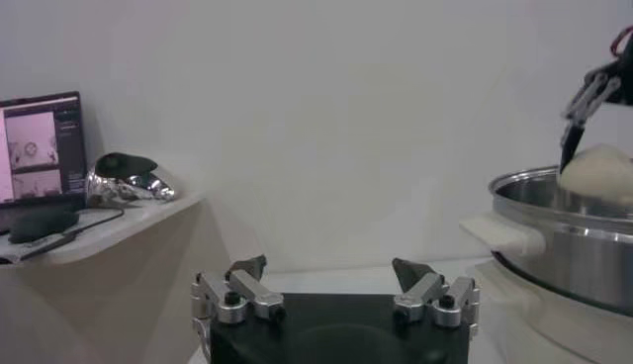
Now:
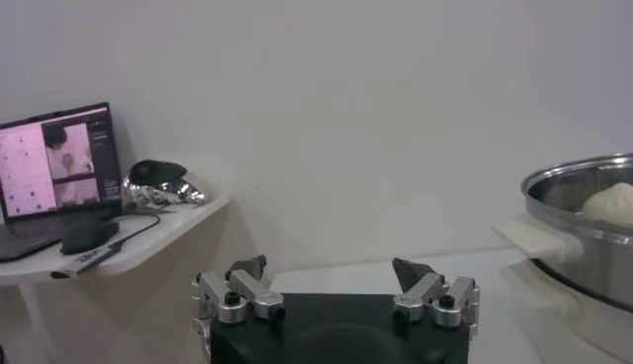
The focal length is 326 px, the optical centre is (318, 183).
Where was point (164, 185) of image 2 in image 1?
[132, 179]
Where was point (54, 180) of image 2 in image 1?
[13, 170]
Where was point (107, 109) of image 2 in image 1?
[77, 98]
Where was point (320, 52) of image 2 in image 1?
[301, 53]
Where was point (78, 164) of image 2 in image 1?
[41, 154]
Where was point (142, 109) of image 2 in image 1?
[115, 100]
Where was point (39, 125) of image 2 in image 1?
[1, 111]
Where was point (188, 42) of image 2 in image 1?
[167, 35]
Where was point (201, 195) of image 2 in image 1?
[171, 191]
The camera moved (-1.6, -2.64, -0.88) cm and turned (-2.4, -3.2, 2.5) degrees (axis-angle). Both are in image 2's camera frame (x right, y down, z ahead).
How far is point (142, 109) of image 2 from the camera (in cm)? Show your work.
Match in image 1: (115, 100)
Lens distortion: small
Without the rotation = (115, 100) rotated by (2.4, 3.2, -2.5) degrees = (134, 97)
Shift in y = 97 − 109 = -12 px
Pixels from centre = 97 − 183 = -86 px
Depth = (focal length × move down − pixels from centre × move ahead) ÷ shift = (326 × (-2.64) − (-86) × (-0.88)) ÷ (-12) = (-860.64 − 75.68) ÷ (-12) = -936.32 ÷ (-12) = 78.0 cm
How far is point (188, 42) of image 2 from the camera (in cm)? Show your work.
Match in image 1: (167, 35)
Lens distortion: small
Without the rotation = (167, 35) rotated by (2.4, 3.2, -2.5) degrees = (179, 28)
Shift in y = 28 − 42 = -14 px
Pixels from centre = 28 − 183 = -155 px
Depth = (focal length × move down − pixels from centre × move ahead) ÷ shift = (326 × (-2.64) − (-155) × (-0.88)) ÷ (-14) = (-860.64 − 136.4) ÷ (-14) = -997.04 ÷ (-14) = 71.2 cm
